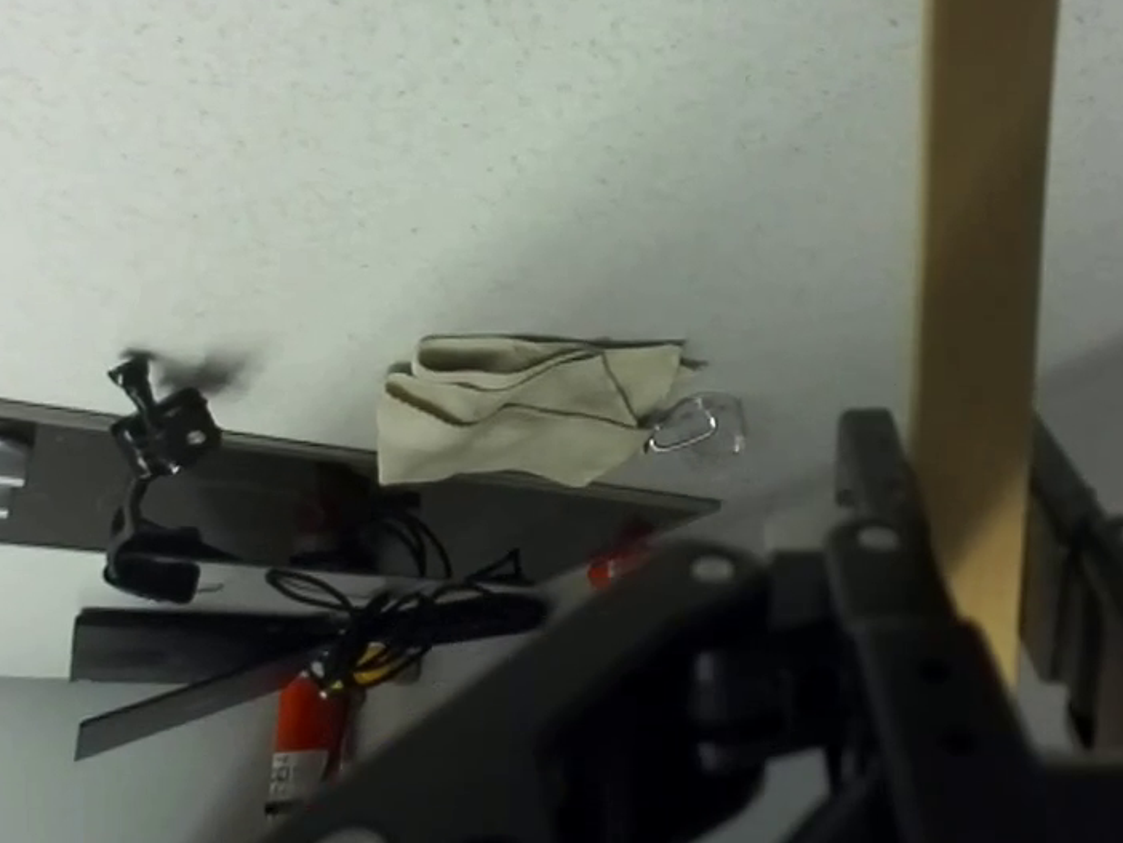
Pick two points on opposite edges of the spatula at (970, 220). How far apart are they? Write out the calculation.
Physical span ≈ 1.3 cm
Edges: (920, 218), (1042, 223)
Span in the image = √((1042 - 920)² + (223 - 218)²) = 122 px
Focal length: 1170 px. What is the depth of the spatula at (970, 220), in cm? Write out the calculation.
Depth = focal length · physical span / span in the image = 1170 · 1.3 / 122 = 12.5 cm
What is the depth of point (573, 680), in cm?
10.3
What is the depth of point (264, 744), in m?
1.53
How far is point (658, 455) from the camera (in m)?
0.74
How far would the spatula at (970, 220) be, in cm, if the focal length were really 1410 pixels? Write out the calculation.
Depth = focal length · physical span / span in the image = 1410 · 1.3 / 122 = 15.0 cm
